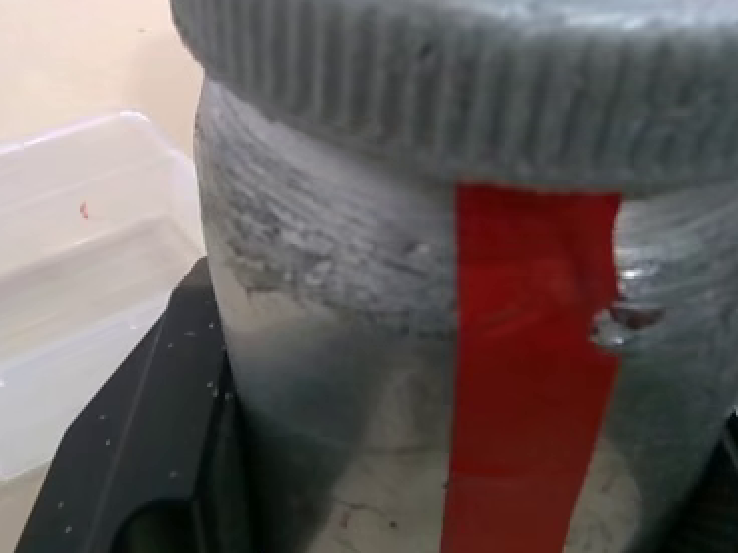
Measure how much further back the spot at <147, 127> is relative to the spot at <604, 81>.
9.3 inches
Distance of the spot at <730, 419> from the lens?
2.6 inches
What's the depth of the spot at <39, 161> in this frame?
10.7 inches
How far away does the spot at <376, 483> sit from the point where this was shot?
2.4 inches
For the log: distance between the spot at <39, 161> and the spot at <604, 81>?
10.2 inches
